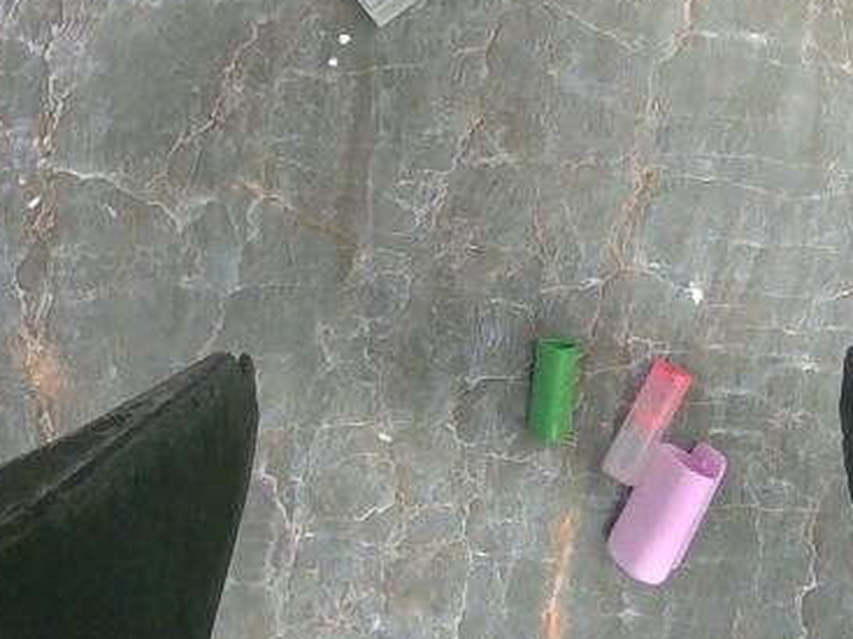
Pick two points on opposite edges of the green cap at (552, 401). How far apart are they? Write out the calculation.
Real span ≈ 3.2 cm
Endpoints: (550, 440), (557, 340)
Span in the image = sqrt((557 - 550)^2 + (440 - 340)^2) = 100 px
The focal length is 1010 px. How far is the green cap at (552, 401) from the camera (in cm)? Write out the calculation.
Distance = focal length * real span / span in the image = 1010 * 3.2 / 100 = 32.3 cm
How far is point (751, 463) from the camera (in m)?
0.327
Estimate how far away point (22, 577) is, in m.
0.084
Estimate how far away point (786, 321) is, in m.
0.321
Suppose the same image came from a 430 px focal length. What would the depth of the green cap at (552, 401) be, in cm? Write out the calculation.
Distance = focal length * real span / span in the image = 430 * 3.2 / 100 = 13.8 cm
